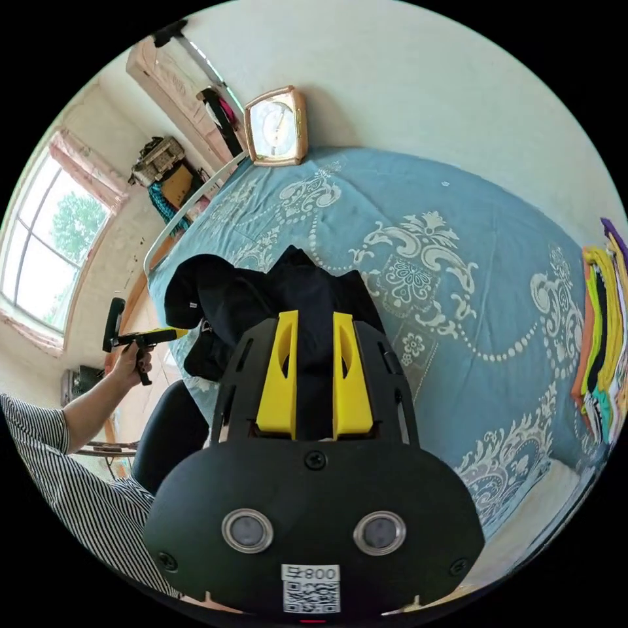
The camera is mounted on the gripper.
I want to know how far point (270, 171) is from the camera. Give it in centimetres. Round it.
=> Roughly 51 centimetres.
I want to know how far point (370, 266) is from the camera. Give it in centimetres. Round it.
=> Roughly 28 centimetres.
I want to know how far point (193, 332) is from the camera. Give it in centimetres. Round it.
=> Roughly 35 centimetres.
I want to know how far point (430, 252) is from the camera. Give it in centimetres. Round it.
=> Roughly 25 centimetres.
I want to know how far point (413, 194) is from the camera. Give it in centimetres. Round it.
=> Roughly 29 centimetres.
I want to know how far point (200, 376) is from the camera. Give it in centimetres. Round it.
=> Roughly 28 centimetres.
